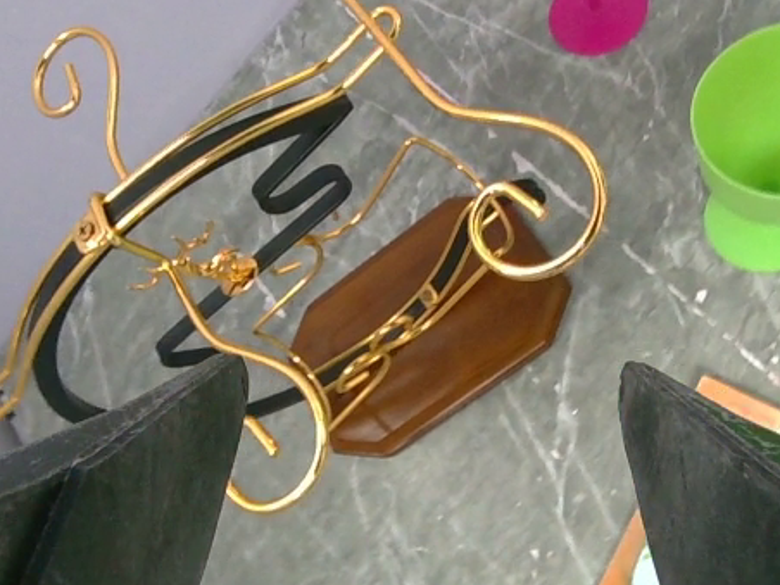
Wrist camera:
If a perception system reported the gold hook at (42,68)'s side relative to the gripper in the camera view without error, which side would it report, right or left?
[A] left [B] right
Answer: A
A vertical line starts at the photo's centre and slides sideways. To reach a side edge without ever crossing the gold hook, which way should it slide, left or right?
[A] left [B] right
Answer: B
